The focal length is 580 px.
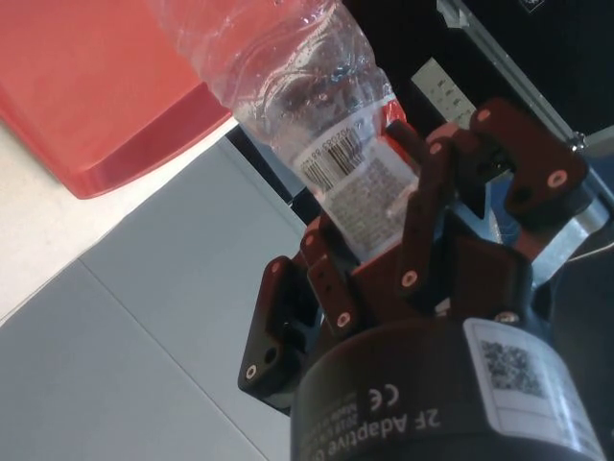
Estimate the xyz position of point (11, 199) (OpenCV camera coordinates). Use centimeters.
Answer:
(-18.4, -2.6, 36.4)

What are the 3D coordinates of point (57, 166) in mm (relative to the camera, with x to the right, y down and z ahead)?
(-149, -44, 348)

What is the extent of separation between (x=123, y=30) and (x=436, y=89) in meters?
2.053

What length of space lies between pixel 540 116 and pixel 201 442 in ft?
4.638

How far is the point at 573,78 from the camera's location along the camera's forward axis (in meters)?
1.693

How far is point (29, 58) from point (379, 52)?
221.6cm

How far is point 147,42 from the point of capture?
1.052 feet

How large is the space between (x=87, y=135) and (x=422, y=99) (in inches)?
81.46

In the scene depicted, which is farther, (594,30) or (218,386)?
(594,30)

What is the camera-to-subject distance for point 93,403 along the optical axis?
1202mm

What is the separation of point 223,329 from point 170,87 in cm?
91.3

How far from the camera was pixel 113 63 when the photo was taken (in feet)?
1.024

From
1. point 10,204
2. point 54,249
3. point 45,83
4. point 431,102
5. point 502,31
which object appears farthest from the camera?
point 431,102

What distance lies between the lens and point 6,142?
29.5 centimetres

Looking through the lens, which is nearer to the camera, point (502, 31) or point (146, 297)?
point (146, 297)

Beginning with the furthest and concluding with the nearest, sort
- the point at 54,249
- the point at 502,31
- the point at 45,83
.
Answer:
the point at 502,31 → the point at 54,249 → the point at 45,83

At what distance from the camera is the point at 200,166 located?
1281 mm

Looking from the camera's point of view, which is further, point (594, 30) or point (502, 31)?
point (502, 31)

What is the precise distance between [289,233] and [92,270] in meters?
0.422

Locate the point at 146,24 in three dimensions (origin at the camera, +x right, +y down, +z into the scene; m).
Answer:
(-0.083, -0.111, 0.302)

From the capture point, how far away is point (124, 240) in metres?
1.238

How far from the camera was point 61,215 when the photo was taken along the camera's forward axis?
1.552ft

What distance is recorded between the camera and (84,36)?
26.6 cm
